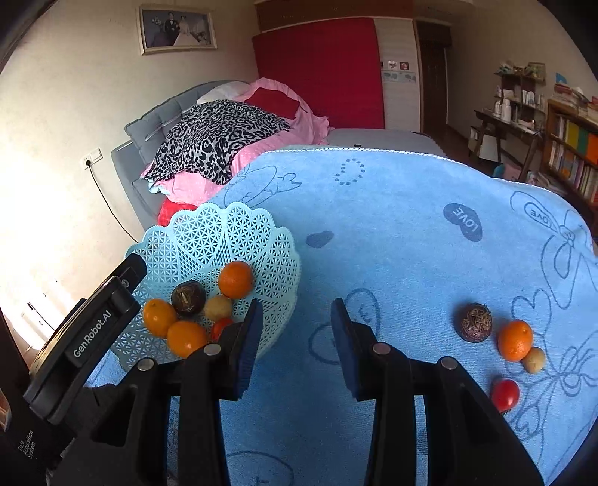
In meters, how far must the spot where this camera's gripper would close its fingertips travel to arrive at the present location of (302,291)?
0.10

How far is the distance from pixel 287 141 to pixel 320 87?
2.22 meters

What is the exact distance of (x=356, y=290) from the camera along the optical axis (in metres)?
0.22

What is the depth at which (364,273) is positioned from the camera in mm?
233

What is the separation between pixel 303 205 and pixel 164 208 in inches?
54.01

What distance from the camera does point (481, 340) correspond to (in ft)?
0.47

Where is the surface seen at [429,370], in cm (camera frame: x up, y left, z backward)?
(-4.5, -4.8, -6.5)

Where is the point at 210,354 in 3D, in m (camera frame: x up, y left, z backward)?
(-0.039, 0.031, -0.072)

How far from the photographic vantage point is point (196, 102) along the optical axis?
1.58 meters

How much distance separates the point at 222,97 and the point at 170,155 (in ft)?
2.63

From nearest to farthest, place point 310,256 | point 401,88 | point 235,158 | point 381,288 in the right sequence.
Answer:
point 381,288
point 310,256
point 235,158
point 401,88

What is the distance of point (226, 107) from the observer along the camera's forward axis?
1276 mm

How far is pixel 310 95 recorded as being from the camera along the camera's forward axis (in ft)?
9.20

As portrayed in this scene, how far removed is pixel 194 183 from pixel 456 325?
1.23 metres

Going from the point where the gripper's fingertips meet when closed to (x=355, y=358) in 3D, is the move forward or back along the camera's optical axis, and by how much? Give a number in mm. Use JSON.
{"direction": "back", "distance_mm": 56}

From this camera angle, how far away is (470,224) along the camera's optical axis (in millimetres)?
259

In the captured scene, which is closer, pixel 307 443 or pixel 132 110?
pixel 307 443

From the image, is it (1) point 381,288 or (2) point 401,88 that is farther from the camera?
(2) point 401,88

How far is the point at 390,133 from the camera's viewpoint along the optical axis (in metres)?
2.09

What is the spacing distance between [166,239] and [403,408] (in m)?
0.29

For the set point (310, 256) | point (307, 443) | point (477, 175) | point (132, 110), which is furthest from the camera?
point (132, 110)

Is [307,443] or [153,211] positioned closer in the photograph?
[307,443]

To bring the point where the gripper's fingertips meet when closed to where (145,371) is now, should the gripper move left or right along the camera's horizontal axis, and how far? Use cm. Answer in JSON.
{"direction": "left", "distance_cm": 5.4}

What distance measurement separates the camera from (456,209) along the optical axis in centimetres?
28.3

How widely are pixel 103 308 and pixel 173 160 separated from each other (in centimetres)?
146.4

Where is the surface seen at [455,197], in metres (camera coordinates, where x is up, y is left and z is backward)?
(0.080, -0.255, -0.301)

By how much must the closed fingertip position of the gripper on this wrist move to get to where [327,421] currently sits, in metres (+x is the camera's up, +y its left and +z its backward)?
(-0.095, -0.022, -0.006)
